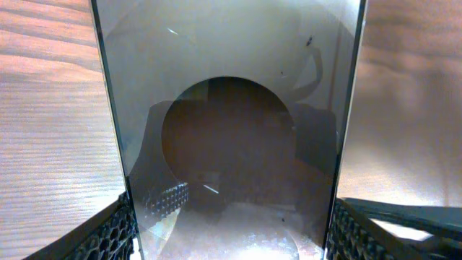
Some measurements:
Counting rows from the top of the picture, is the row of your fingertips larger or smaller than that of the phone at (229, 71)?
larger
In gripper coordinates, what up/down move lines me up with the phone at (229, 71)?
up 0.055 m
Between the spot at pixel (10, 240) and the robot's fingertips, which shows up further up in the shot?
the robot's fingertips
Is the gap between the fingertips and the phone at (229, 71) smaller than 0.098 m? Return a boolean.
true
